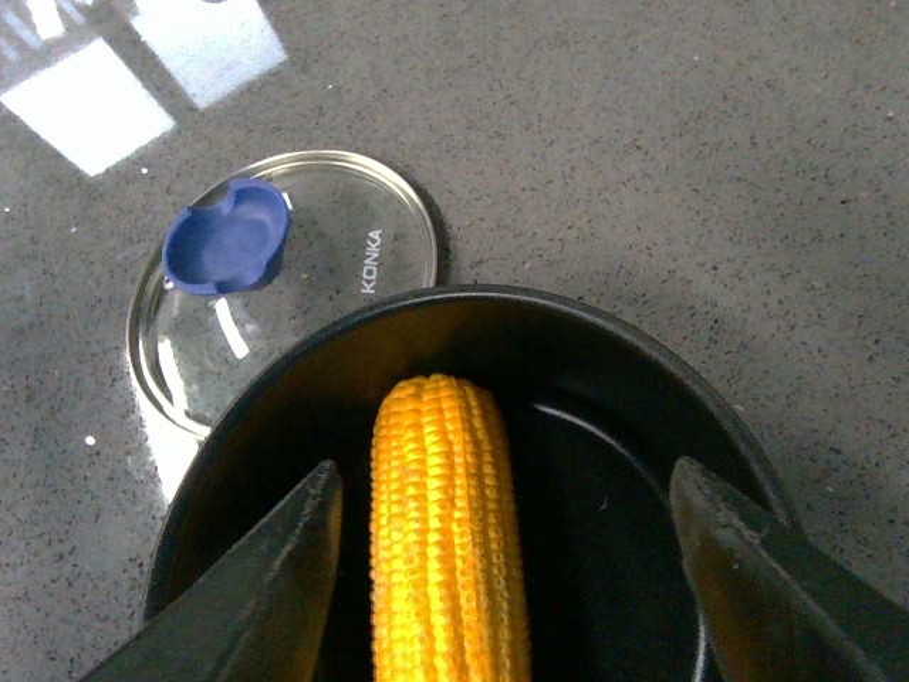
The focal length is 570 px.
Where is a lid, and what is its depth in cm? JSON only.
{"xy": [250, 270], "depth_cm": 22.9}
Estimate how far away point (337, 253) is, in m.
0.292
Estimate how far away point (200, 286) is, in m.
0.225
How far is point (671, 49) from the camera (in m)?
0.318
